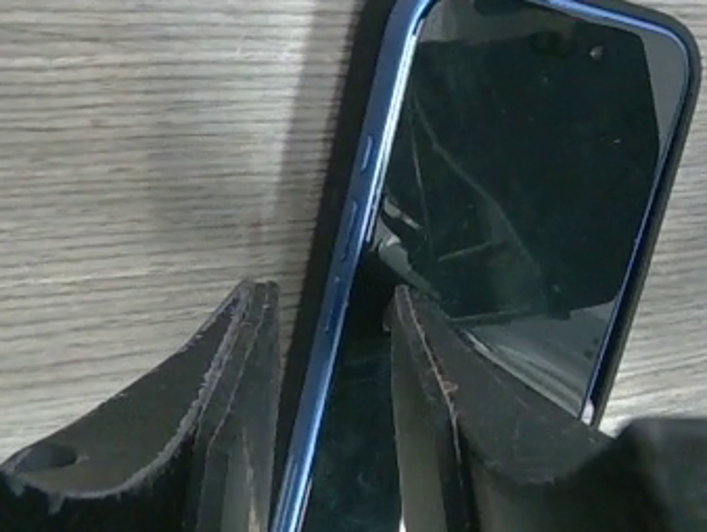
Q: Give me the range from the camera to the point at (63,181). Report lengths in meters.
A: ~0.143 meters
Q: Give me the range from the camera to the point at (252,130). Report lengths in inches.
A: ~6.0 inches
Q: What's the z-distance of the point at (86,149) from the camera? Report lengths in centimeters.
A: ~14.2 centimeters
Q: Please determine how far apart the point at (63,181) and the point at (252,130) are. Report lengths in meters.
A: ~0.035 meters
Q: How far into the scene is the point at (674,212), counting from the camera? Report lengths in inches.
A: ~7.6 inches
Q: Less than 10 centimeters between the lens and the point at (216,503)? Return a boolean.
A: True
